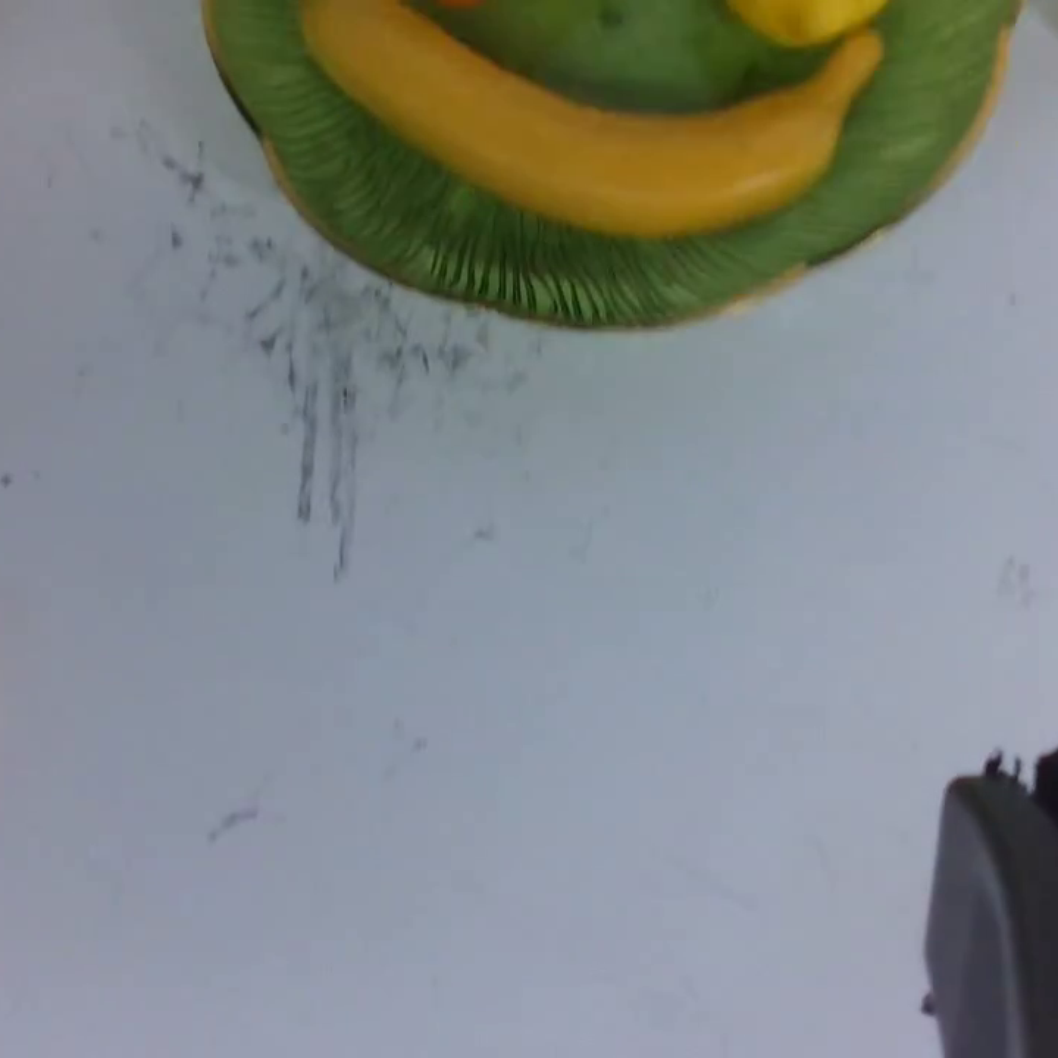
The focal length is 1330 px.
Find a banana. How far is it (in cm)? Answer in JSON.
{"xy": [628, 174], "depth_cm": 37.1}
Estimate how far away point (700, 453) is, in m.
0.417
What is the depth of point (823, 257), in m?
0.394
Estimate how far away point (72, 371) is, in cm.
44.7
